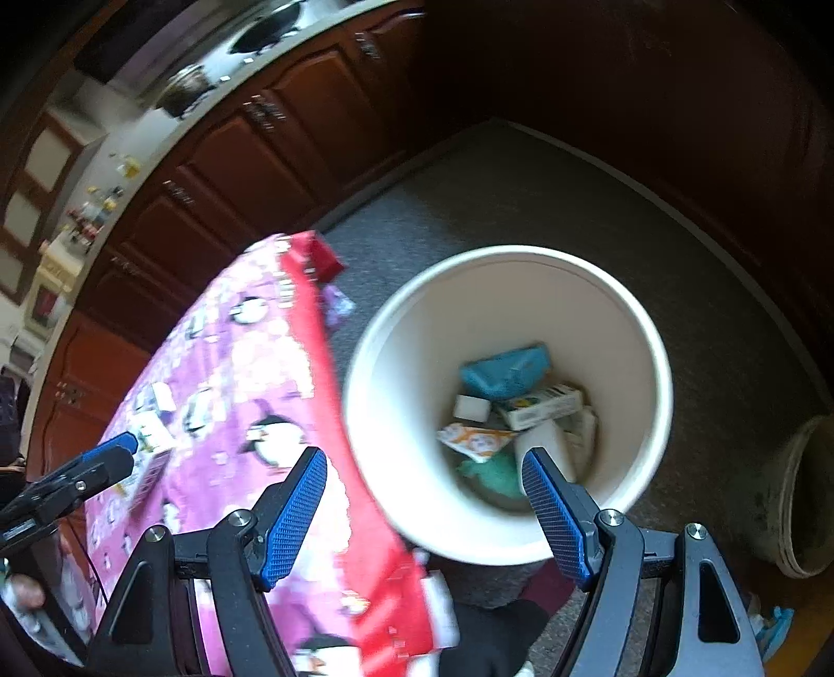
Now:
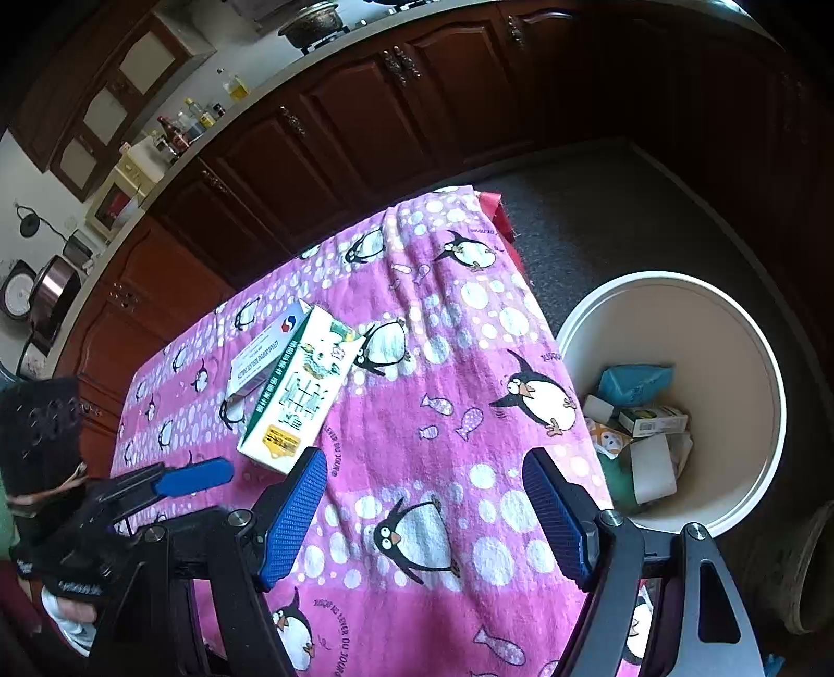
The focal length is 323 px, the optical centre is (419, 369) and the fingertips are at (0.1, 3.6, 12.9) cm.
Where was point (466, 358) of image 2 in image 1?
[233, 412]
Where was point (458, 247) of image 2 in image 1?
[241, 308]
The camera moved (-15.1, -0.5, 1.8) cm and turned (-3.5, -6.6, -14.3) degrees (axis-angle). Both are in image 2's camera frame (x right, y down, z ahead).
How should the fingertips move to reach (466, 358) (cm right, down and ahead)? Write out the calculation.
In image 1: (233, 412)
Lens distortion: too large to triangulate
Depth ≈ 21.3 cm
Right of the camera = (x - centre x) · depth / focal length = (466 - 419) · 21.3 / 323 = 3.1 cm
Down from the camera = (y - centre y) · depth / focal length = (358 - 369) · 21.3 / 323 = -0.7 cm
From the fingertips = (right, down, depth) - fingertips = (3.1, -0.7, 21.3) - (0.1, 3.6, 12.9) = (3.0, -4.3, 8.4) cm
Between the fingers? no
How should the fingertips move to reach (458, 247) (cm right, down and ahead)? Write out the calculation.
In image 1: (241, 308)
Lens distortion: too large to triangulate
Depth ≈ 26.7 cm
Right of the camera ≈ 3.5 cm
Down from the camera ≈ -10.7 cm
From the fingertips = (right, down, depth) - fingertips = (3.5, -10.7, 26.7) - (0.1, 3.6, 12.9) = (3.4, -14.3, 13.8) cm
Between the fingers? no
